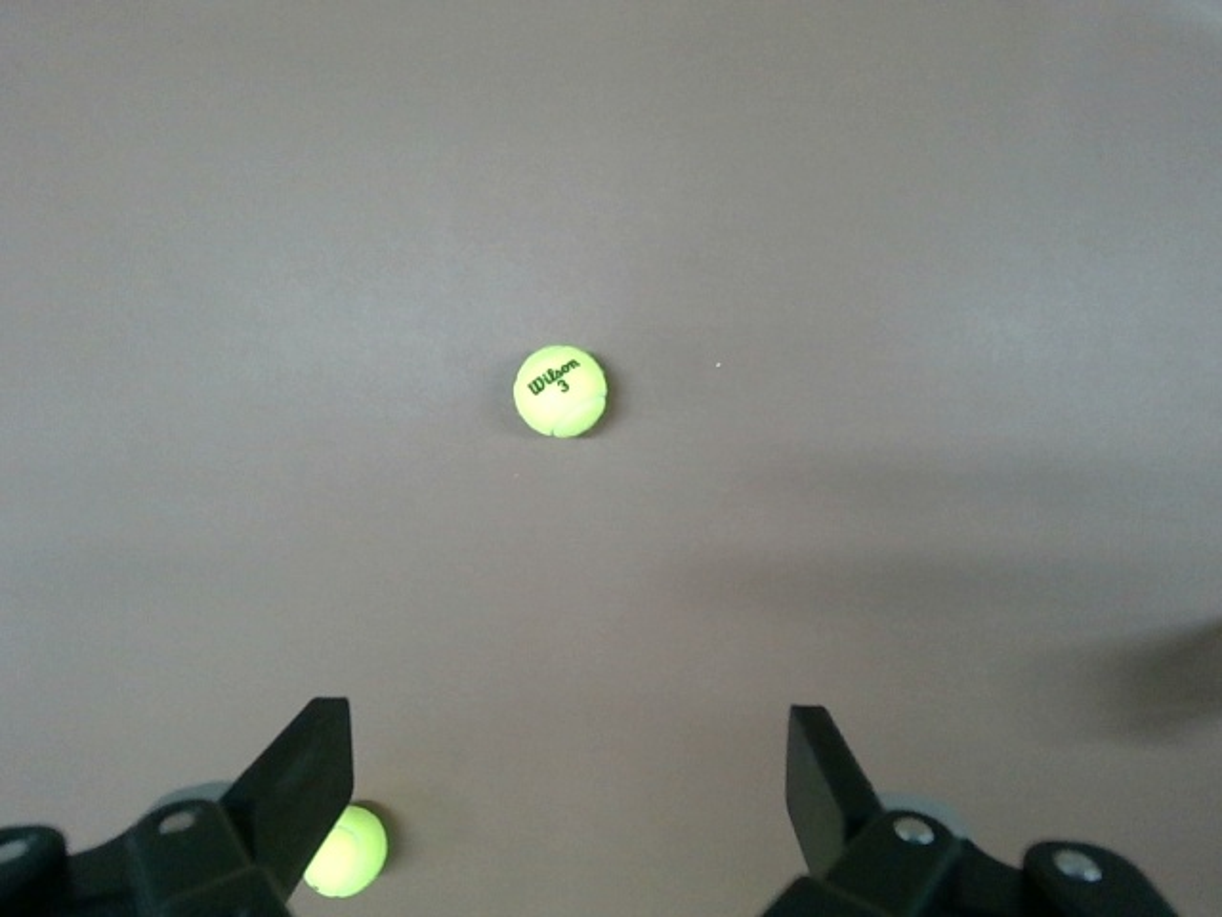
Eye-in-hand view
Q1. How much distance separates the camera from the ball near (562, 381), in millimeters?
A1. 528 millimeters

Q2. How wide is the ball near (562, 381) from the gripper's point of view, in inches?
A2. 2.6 inches

